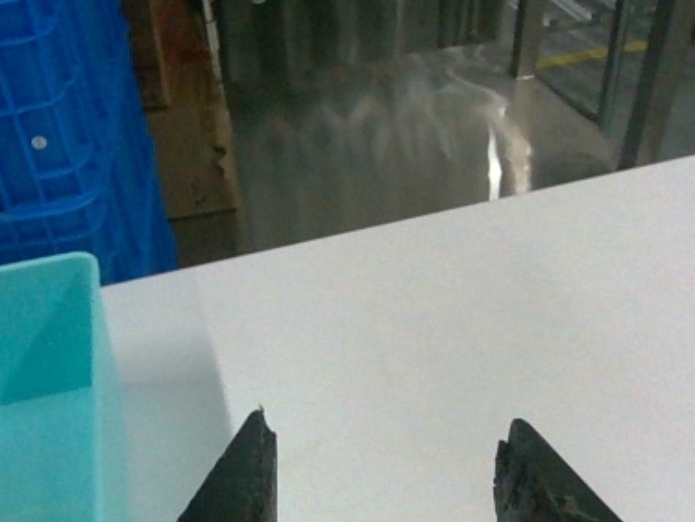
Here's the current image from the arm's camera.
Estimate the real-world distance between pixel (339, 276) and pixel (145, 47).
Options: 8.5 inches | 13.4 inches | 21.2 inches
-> 21.2 inches
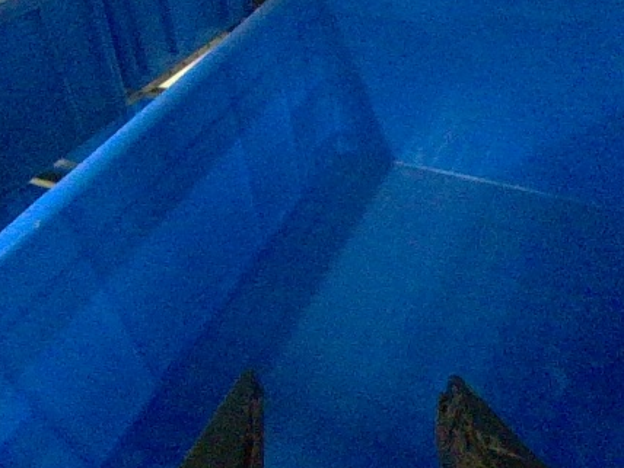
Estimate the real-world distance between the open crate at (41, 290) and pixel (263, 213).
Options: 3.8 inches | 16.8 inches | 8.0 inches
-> 8.0 inches
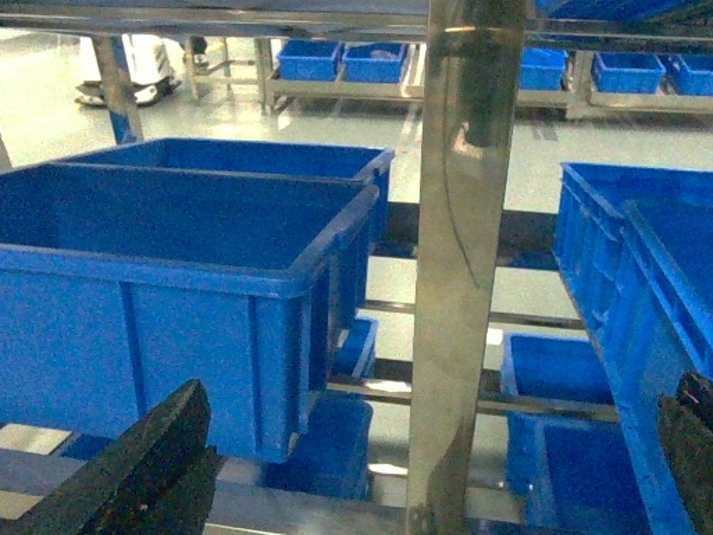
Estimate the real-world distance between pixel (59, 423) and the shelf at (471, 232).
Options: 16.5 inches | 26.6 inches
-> 16.5 inches
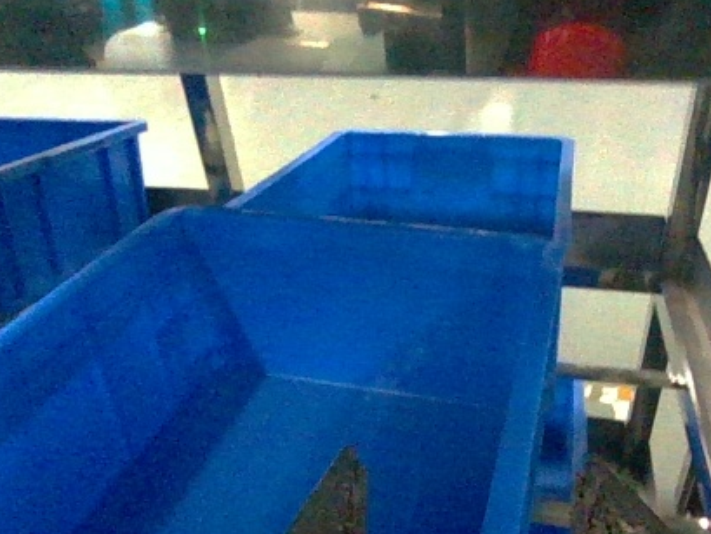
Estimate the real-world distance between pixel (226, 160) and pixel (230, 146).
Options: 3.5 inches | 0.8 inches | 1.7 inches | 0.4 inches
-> 0.8 inches
